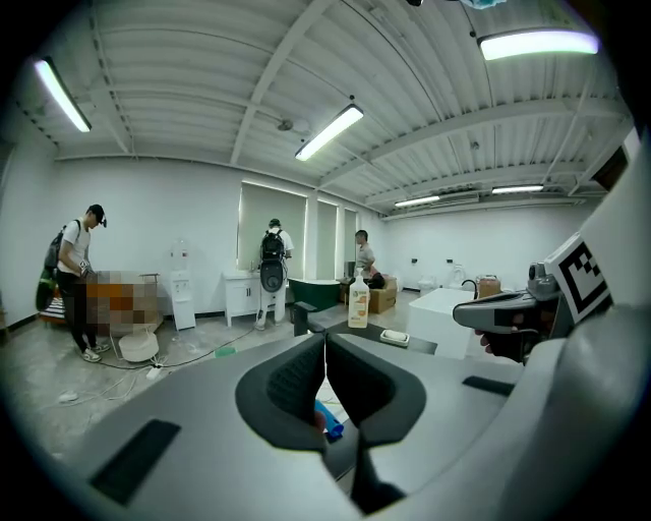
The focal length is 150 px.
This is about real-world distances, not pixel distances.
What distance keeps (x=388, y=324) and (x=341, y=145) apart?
9.976 ft

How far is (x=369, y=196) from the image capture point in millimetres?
4511

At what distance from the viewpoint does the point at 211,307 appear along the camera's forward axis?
2.383 metres

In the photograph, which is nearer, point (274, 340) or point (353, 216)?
point (274, 340)

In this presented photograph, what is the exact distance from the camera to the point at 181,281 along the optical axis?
1.778m

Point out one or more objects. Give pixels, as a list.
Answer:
- blue handle [331,420]

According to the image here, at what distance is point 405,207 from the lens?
195.84 inches

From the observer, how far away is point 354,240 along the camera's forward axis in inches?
191.96

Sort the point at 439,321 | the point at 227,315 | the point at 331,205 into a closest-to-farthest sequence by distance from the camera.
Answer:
the point at 439,321, the point at 227,315, the point at 331,205

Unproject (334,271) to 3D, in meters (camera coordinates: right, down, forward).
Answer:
(0.268, 0.391, 4.396)

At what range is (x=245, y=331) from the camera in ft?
6.815

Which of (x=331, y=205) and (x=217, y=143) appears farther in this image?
(x=331, y=205)

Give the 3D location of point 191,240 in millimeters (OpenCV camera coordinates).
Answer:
(-2303, -293, 2180)

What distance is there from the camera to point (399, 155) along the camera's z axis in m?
2.391

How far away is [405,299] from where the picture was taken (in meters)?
3.849

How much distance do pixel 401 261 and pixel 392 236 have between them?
0.964m

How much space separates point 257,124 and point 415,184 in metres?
3.694

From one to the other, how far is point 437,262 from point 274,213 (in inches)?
193.13
